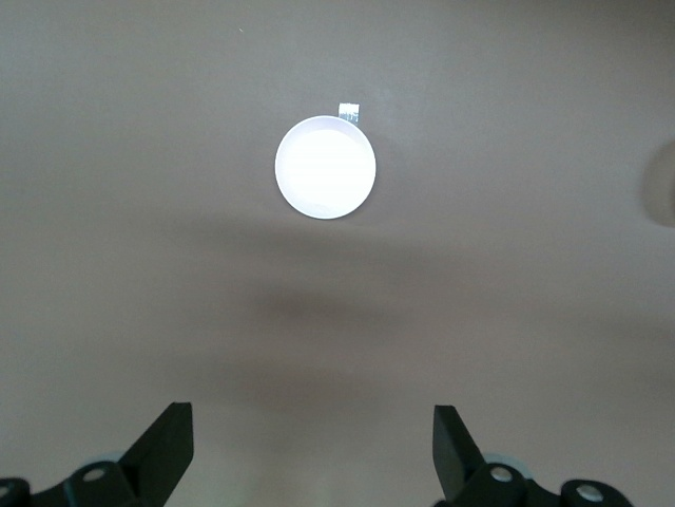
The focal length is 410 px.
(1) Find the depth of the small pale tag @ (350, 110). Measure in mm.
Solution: 510 millimetres
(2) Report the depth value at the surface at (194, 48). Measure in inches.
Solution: 19.5 inches
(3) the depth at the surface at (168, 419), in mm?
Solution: 134 millimetres
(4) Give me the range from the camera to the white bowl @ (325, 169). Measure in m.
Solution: 0.520 metres
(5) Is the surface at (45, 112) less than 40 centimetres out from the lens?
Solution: no
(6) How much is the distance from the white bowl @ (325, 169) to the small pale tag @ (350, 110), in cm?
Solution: 7.9 centimetres
